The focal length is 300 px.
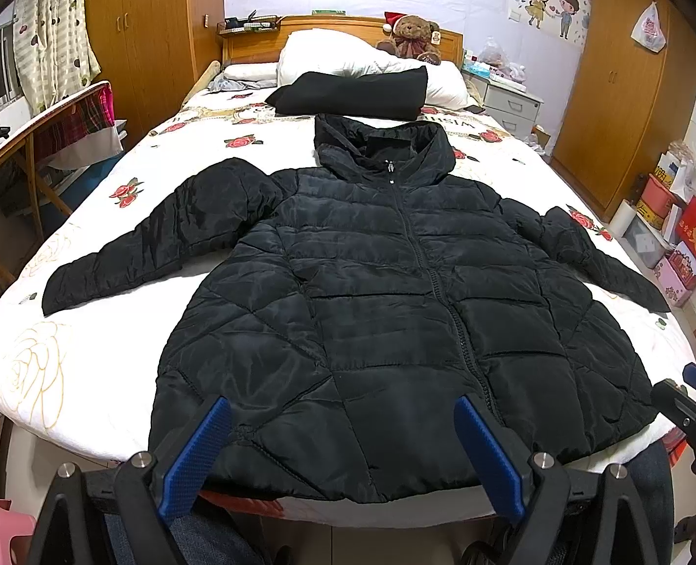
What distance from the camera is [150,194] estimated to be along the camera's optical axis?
54.6 cm

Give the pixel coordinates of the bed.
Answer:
(76, 368)

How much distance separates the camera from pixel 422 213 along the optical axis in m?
0.459

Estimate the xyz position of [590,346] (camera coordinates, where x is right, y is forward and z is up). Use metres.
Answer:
(0.257, 0.236, -0.060)

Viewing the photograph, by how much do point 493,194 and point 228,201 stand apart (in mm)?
465

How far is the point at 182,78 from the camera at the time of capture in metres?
1.102

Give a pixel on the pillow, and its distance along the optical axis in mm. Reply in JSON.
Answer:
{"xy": [345, 59], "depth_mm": 1025}

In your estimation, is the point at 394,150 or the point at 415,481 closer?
the point at 415,481

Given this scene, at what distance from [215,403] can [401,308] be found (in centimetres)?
19.9

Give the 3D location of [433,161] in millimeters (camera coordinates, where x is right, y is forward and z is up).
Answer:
(165, 532, 236)

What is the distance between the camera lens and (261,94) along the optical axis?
118.8 centimetres

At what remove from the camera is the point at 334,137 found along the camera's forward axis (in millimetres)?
576

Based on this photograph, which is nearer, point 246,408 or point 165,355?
point 246,408

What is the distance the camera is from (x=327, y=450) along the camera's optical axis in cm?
15.6

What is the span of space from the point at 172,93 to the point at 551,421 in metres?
1.815

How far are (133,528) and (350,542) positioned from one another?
61.8 cm

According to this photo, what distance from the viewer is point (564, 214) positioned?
46.2cm

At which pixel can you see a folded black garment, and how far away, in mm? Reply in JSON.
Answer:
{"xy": [350, 94], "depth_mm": 885}

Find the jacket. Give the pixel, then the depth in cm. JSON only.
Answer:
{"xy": [394, 309], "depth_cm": 26.7}

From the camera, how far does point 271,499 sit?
0.141 m

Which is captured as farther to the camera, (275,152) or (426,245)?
(275,152)
